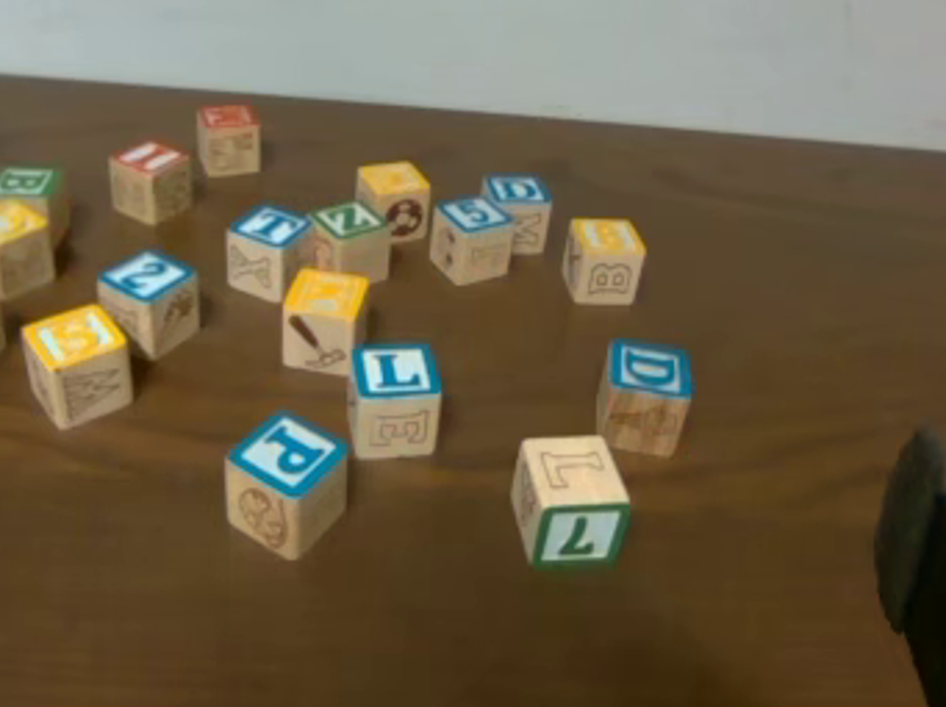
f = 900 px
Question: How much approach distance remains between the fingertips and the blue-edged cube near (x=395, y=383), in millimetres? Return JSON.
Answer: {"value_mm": 201}

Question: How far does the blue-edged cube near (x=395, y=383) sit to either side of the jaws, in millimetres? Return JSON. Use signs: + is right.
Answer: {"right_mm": -11}

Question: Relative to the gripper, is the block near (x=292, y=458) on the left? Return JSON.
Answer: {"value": true}

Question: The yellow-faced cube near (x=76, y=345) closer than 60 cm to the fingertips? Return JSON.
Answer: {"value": true}

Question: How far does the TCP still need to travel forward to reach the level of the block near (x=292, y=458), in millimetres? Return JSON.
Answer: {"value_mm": 160}

